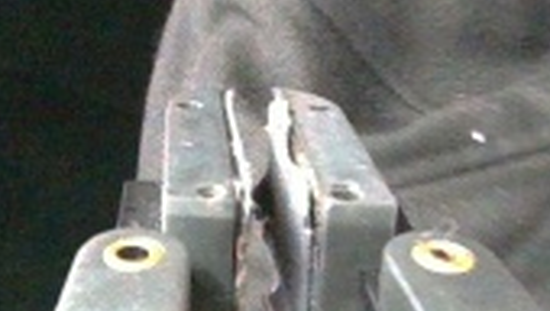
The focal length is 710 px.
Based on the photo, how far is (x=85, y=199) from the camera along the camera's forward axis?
1299mm

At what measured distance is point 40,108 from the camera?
1.201 m

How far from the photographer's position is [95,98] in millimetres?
1237

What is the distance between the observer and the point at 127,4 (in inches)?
47.31

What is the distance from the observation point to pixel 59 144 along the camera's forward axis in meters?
1.240

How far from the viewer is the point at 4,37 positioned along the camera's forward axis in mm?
1133
